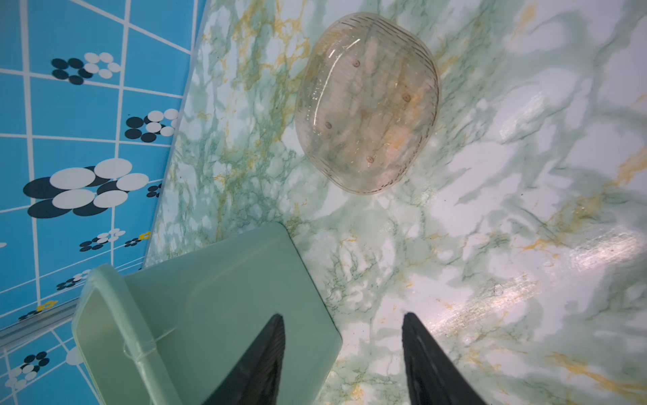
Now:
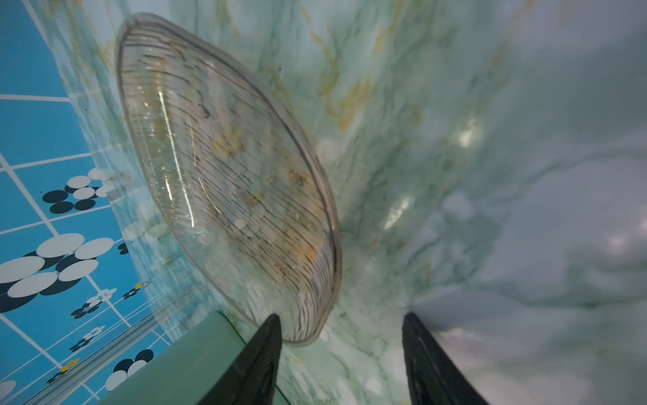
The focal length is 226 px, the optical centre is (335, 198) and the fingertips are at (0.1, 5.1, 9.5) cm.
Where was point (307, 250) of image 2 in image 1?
[397, 141]
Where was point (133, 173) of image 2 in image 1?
[242, 107]
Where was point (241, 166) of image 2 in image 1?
[368, 94]
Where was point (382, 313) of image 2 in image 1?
[434, 171]
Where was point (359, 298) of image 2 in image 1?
[421, 165]
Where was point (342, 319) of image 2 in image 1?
[405, 185]
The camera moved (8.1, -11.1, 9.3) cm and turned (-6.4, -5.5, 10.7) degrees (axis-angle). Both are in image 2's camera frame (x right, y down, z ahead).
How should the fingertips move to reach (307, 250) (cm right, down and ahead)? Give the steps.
Same point in image 1: (397, 141)
Lens distortion: small
Without the rotation = (397, 141) rotated by (6.4, 5.5, -10.7) degrees = (409, 98)
Shift in y = 98 − 250 = -152 px
Pixels from centre = 98 − 198 = -100 px
Depth = (focal length × move down − pixels from centre × move ahead) ÷ shift = (226 × (-11.1) − (-100) × 9.3) ÷ (-152) = (-2508.6 − (-930)) ÷ (-152) = -1578.6 ÷ (-152) = 10.4 cm
Right of the camera = (x − centre x) × depth ÷ focal length = (307 − 335) × 10.4 ÷ 226 = -1.3 cm
Down from the camera = (y − centre y) × depth ÷ focal length = (250 − 198) × 10.4 ÷ 226 = 2.4 cm
Offset = (right, down, depth) − fingertips = (-1.3, 2.4, 10.4) − (0.1, 5.1, 9.5) = (-1.4, -2.7, 0.9) cm
Between the fingers? no
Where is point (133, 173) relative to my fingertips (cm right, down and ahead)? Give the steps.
Same point in image 1: (242, 107)
Lens distortion: small
Without the rotation = (242, 107) rotated by (6.4, 5.5, -10.7) degrees = (245, 98)
Shift in x = 245 − 133 = 112 px
Pixels from centre = 245 − 335 = -90 px
Depth = (focal length × move right − pixels from centre × move ahead) ÷ shift = (226 × 8.1 − (-90) × 9.3) ÷ 112 = (1830.6 − (-837)) ÷ 112 = 2667.6 ÷ 112 = 23.8 cm
Right of the camera ≈ -21.5 cm
Down from the camera ≈ -2.4 cm
Offset = (right, down, depth) − fingertips = (-21.5, -2.4, 23.8) − (0.1, 5.1, 9.5) = (-21.6, -7.5, 14.3) cm
Between the fingers? no
